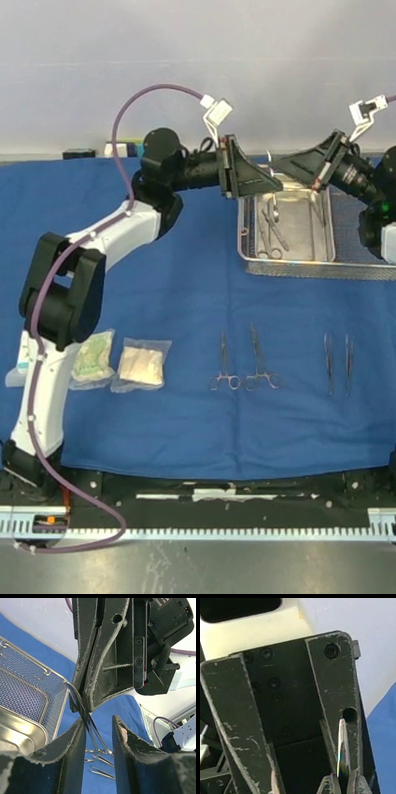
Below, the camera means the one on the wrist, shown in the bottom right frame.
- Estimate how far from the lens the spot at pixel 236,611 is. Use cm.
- 21.1 centimeters
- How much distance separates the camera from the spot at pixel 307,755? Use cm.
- 20.8 centimeters
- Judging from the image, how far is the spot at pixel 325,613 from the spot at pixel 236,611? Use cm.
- 63.7 centimeters
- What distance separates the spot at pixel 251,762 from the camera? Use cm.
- 17.9 centimeters
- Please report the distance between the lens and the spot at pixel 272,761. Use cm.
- 18.0 centimeters
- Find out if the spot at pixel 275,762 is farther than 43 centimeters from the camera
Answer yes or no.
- No
